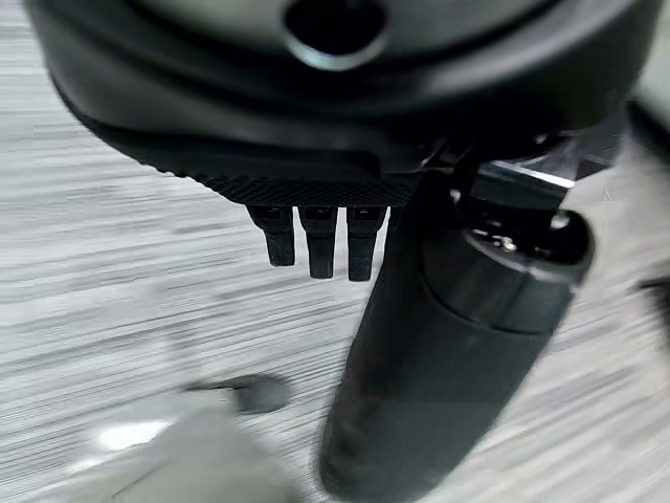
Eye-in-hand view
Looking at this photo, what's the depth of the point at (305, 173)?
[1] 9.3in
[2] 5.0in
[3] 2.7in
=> [3] 2.7in
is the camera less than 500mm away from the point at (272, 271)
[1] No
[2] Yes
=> [1] No
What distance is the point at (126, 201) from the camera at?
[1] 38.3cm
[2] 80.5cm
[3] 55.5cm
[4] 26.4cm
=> [3] 55.5cm
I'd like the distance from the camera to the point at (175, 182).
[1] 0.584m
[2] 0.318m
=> [1] 0.584m
